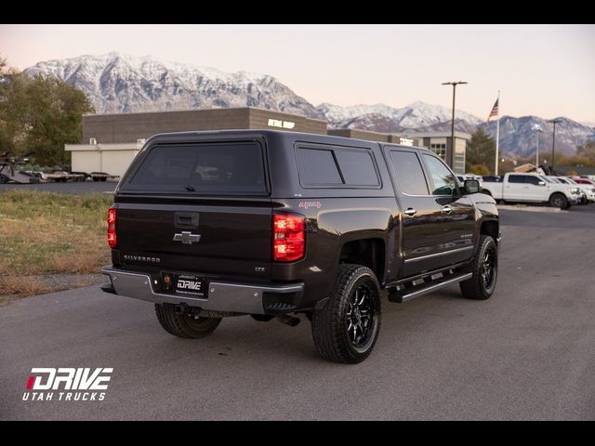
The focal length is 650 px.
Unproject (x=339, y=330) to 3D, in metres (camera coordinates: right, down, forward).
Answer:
(0.36, 0.92, 5.59)

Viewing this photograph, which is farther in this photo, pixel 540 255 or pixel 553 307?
pixel 540 255

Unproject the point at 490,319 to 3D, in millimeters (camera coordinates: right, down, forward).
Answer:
(2279, 1137, 7672)

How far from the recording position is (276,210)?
203 inches

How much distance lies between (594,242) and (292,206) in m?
14.3

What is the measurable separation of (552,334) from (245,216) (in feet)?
12.2

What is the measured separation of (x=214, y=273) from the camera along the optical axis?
542 cm

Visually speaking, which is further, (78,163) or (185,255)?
(78,163)

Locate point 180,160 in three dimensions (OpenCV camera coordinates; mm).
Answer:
(-1070, -576, 5957)

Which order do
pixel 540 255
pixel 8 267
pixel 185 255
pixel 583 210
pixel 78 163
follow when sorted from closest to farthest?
pixel 185 255
pixel 8 267
pixel 540 255
pixel 583 210
pixel 78 163

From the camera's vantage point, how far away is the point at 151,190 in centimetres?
587

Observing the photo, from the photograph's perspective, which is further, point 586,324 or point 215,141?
point 586,324

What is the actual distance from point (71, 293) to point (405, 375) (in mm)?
5279

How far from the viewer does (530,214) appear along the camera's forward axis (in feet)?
96.0

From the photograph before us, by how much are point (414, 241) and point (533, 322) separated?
176 cm

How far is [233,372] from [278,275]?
1005mm

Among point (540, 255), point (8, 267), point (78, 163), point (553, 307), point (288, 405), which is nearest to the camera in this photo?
point (288, 405)

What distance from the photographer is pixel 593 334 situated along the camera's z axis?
6.89 m

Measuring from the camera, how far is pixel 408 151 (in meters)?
7.55

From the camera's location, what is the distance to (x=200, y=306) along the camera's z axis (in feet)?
17.7

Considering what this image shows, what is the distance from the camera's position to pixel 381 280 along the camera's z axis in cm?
651

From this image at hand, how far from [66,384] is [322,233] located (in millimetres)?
2392

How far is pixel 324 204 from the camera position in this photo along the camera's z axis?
555 centimetres
